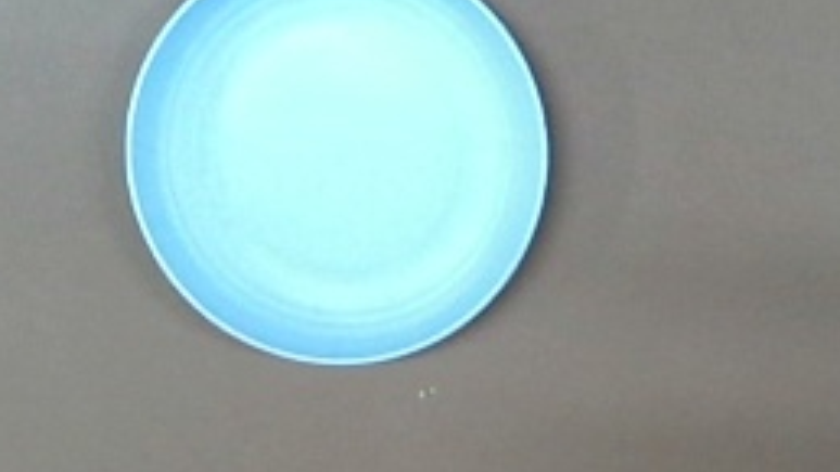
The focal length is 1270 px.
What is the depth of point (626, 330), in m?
0.632
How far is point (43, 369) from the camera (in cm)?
63.6
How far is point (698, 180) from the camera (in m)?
0.619
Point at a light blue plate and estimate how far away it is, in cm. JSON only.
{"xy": [333, 109], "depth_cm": 60.9}
